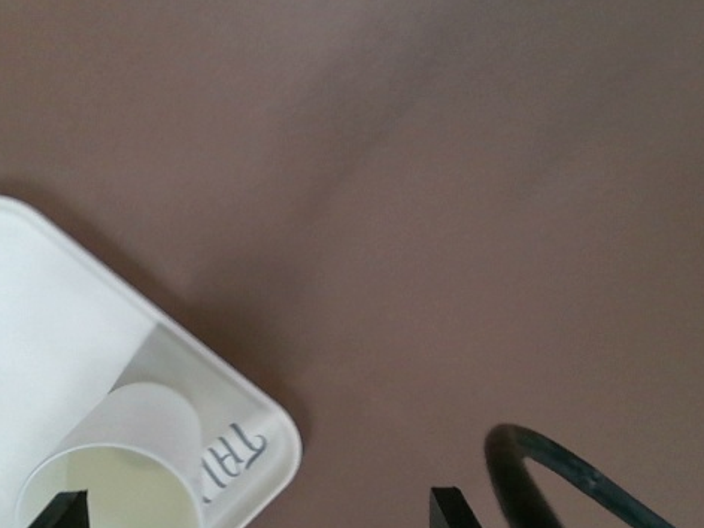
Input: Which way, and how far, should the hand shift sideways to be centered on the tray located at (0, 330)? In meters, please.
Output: left 0.139 m
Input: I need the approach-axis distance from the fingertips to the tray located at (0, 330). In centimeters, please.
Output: 13.4 cm
